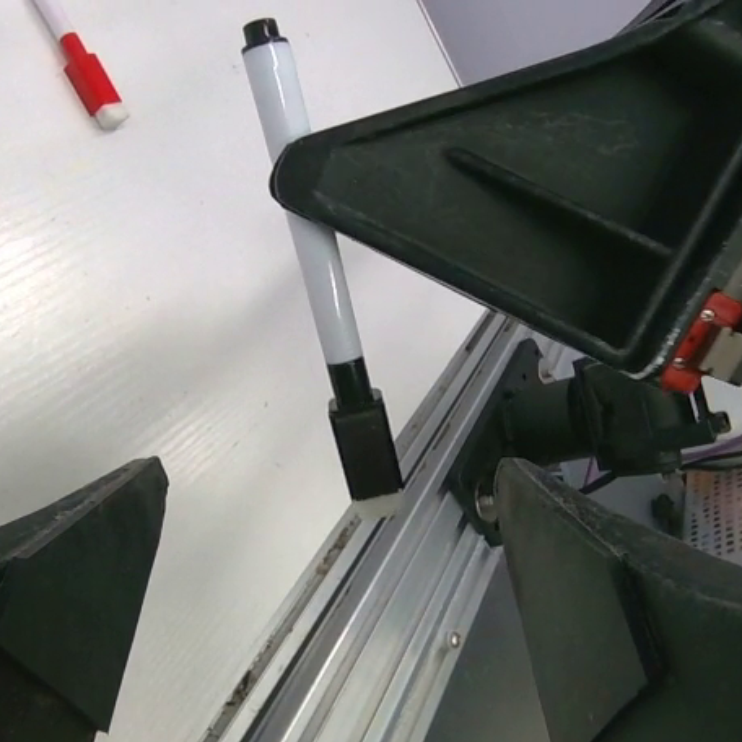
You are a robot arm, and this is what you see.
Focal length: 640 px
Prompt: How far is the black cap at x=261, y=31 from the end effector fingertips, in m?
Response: 0.094 m

